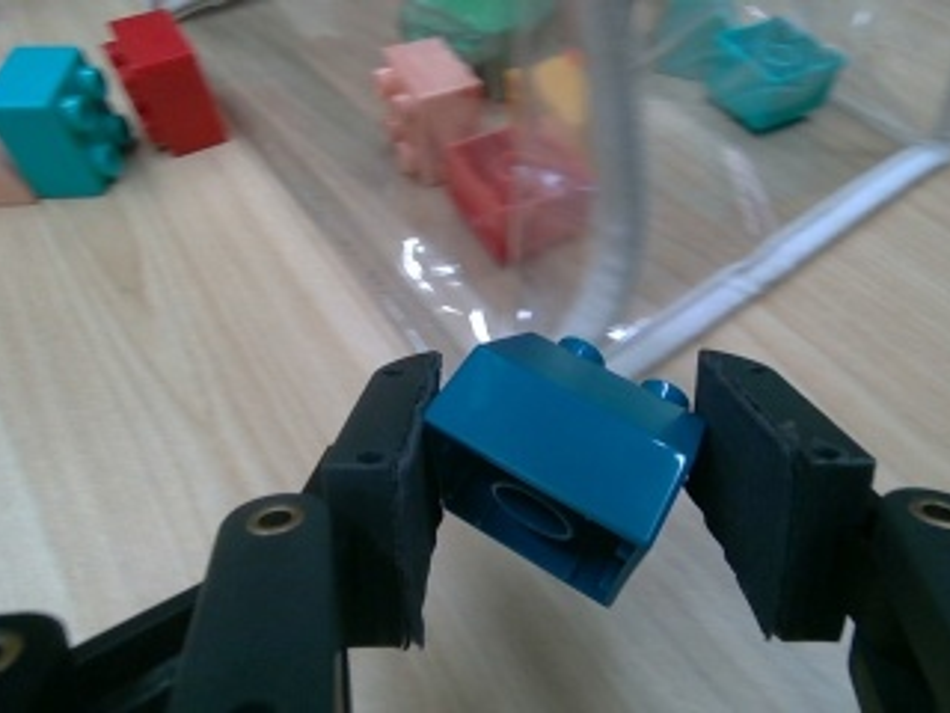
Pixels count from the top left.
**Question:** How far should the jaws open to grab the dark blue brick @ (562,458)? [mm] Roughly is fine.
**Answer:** 32

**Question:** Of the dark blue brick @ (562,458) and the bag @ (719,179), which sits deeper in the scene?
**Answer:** bag

